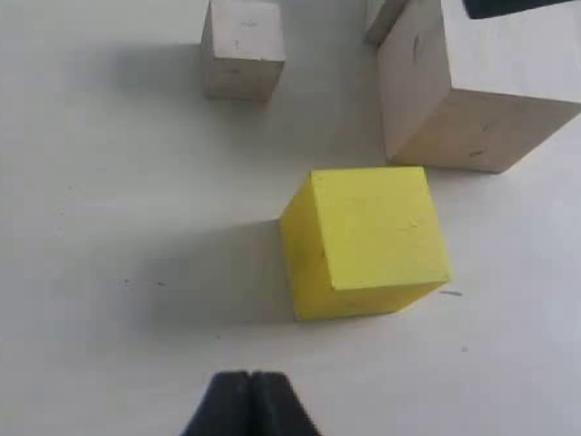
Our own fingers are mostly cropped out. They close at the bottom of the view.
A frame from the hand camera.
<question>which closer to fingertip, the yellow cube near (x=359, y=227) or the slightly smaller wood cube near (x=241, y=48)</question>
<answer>The yellow cube</answer>
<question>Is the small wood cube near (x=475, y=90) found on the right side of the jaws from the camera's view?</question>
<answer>Yep</answer>
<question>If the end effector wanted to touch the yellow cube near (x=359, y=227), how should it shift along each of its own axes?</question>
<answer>Right 49 mm / down 22 mm / forward 179 mm</answer>
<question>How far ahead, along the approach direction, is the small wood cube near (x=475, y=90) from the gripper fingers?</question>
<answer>Approx. 223 mm</answer>
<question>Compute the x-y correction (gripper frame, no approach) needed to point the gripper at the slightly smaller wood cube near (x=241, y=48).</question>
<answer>Left 6 mm / up 53 mm</answer>
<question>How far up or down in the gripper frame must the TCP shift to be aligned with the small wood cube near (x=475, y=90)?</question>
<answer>Up 35 mm</answer>
